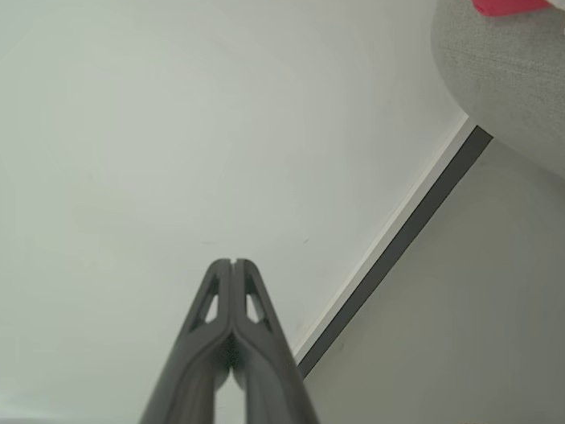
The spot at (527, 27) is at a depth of 273 mm.
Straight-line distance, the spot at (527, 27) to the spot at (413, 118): 411 mm.
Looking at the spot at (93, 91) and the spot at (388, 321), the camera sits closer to the spot at (93, 91).
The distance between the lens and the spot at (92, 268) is 715 mm.
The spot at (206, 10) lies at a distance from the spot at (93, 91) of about 206 mm.
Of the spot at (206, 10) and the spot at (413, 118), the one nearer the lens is the spot at (206, 10).
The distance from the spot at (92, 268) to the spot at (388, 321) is 591 mm.
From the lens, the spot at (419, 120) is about 682 mm away.
